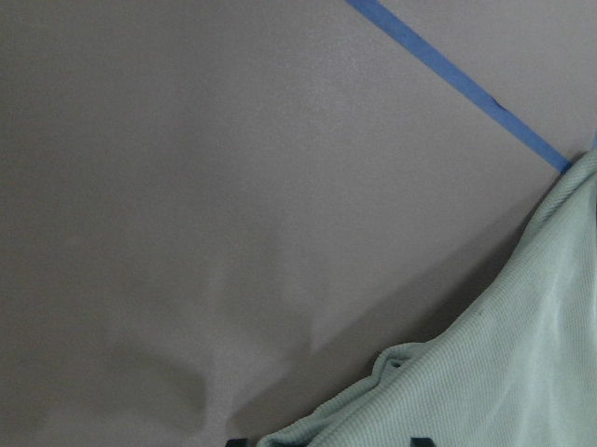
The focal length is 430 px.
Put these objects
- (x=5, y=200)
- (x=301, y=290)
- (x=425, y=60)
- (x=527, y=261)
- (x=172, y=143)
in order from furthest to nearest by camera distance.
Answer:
(x=527, y=261) > (x=425, y=60) > (x=301, y=290) > (x=172, y=143) > (x=5, y=200)

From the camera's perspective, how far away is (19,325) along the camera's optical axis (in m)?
0.135

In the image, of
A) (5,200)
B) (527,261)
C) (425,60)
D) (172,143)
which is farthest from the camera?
(527,261)

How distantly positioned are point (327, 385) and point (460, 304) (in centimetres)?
8.7

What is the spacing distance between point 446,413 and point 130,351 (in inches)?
5.41

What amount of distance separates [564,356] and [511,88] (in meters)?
0.172

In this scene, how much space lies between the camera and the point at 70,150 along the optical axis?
14.0 centimetres

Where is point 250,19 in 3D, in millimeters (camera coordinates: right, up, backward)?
(-19, 80, -167)

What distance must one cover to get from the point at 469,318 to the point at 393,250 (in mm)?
47

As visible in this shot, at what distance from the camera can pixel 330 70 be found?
184 mm

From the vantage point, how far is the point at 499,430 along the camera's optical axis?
0.732ft

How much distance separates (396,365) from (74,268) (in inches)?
5.65

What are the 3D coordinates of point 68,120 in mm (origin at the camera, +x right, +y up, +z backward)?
(-74, 34, -139)

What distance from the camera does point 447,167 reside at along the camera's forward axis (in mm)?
219

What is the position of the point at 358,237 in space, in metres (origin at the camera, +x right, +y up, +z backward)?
(0.027, -0.005, -0.195)

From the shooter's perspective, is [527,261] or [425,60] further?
[527,261]

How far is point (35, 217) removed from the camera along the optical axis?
0.446ft

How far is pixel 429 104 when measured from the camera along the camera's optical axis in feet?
0.690

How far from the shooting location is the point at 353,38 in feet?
0.615

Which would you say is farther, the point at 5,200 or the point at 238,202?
the point at 238,202

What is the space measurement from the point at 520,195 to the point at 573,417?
0.524 ft

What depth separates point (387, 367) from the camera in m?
0.200

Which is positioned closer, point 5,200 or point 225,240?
point 5,200
